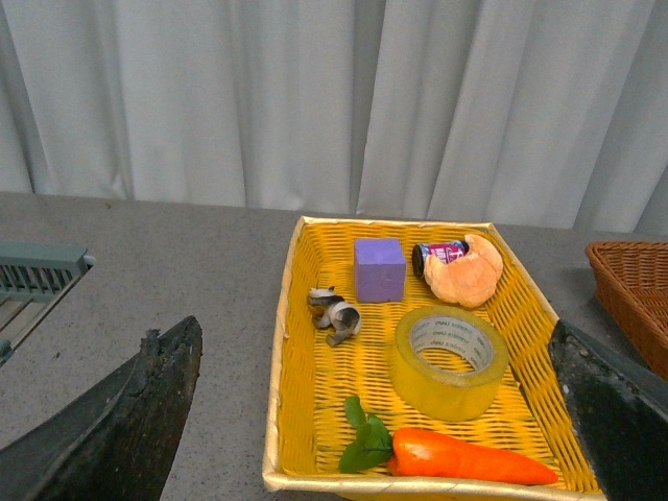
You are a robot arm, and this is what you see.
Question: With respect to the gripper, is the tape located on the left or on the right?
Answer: Right.

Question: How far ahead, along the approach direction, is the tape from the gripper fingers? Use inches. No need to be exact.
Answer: 7 inches.

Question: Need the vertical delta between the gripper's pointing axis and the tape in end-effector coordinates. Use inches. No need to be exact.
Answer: 9 inches down.

